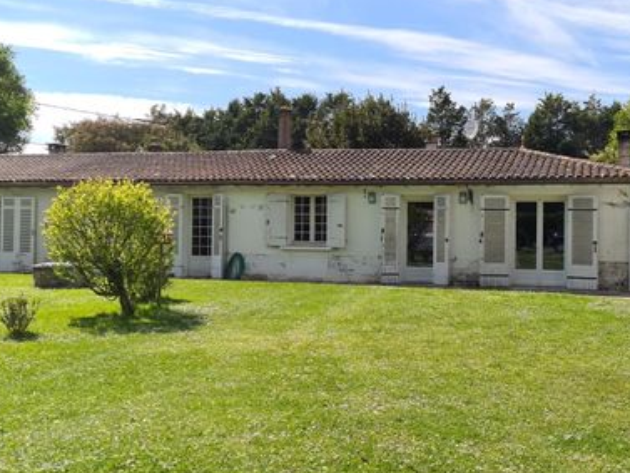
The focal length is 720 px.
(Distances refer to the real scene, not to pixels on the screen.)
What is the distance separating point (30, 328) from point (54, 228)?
2024mm

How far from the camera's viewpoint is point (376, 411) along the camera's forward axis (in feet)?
20.2

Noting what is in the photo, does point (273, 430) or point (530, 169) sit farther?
point (530, 169)

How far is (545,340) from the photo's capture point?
9.58 meters

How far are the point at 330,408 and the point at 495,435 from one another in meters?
1.49

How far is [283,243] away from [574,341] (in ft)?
37.2

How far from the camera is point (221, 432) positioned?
5.68 meters

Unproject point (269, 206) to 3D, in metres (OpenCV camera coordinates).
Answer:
(-1.20, -0.82, 20.02)

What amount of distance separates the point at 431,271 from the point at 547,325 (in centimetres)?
787

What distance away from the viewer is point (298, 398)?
6649mm

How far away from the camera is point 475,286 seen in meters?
18.0

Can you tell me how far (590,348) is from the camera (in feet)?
29.5

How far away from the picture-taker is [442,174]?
18.7m

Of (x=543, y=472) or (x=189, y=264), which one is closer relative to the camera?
(x=543, y=472)

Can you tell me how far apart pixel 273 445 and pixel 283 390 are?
5.38 ft

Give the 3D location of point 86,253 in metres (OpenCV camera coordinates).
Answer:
(-3.62, 0.26, 12.10)

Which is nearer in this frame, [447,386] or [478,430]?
[478,430]

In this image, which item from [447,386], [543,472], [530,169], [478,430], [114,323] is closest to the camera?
[543,472]

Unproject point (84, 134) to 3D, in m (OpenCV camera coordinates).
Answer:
(-13.58, -6.09, 44.87)

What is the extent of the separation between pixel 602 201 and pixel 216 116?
40719 millimetres

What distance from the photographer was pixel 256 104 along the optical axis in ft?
174

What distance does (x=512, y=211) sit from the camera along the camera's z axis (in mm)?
18003

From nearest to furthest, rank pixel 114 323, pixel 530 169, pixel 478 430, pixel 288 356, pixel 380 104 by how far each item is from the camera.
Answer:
1. pixel 478 430
2. pixel 288 356
3. pixel 114 323
4. pixel 530 169
5. pixel 380 104
